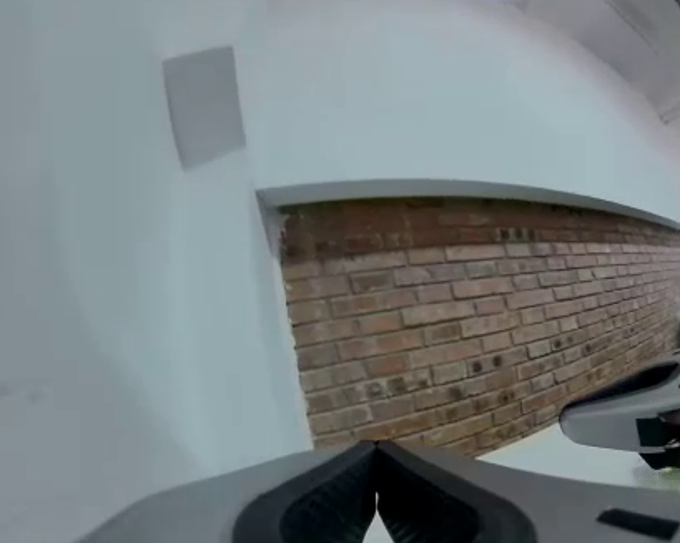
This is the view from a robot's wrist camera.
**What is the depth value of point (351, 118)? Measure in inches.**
25.3 inches.

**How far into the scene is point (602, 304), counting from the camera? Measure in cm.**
74.5 centimetres.

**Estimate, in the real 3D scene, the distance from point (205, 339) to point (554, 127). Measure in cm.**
135.6 centimetres.

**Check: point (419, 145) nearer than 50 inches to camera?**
Yes.

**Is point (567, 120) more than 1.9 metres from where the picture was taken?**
No.

